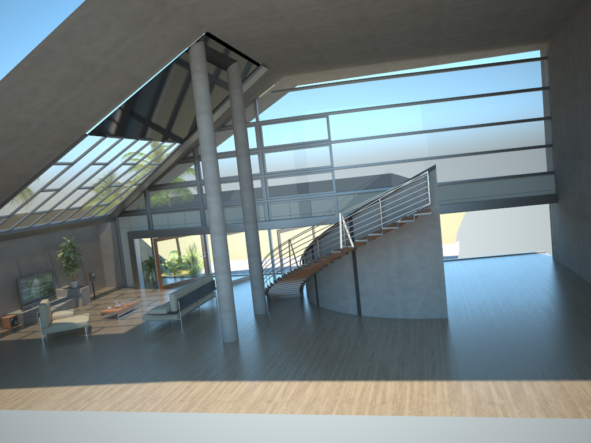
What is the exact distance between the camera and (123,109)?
40.4 feet

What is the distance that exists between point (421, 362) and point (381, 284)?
10.6 ft

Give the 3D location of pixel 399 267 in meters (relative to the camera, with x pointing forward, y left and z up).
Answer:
(12.31, -2.49, -1.12)

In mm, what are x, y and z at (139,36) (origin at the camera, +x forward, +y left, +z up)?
(9941, 3032, 3604)

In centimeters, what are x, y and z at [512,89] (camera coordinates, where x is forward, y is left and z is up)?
(1677, -710, 434)

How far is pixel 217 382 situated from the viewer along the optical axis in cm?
962

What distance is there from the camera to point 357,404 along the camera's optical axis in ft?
26.6

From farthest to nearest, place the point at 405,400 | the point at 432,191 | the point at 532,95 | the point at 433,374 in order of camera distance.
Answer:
the point at 532,95 > the point at 432,191 > the point at 433,374 > the point at 405,400

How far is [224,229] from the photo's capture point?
11922 mm

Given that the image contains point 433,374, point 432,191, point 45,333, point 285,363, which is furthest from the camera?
point 45,333

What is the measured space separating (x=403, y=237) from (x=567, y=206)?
674 cm

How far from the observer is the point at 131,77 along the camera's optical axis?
36.7 ft

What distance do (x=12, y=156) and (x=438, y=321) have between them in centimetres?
1031

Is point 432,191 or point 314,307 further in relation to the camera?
point 314,307

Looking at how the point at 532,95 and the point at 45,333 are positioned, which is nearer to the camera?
the point at 45,333

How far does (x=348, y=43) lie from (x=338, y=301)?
22.8 ft

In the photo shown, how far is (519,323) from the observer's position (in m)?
11.2

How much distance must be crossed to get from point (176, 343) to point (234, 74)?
7.14 m

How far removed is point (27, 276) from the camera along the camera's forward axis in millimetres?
16617

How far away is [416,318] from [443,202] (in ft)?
20.1

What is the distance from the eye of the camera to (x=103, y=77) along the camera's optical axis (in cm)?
1051

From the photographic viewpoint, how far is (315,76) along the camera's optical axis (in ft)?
58.6

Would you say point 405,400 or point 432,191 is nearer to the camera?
point 405,400
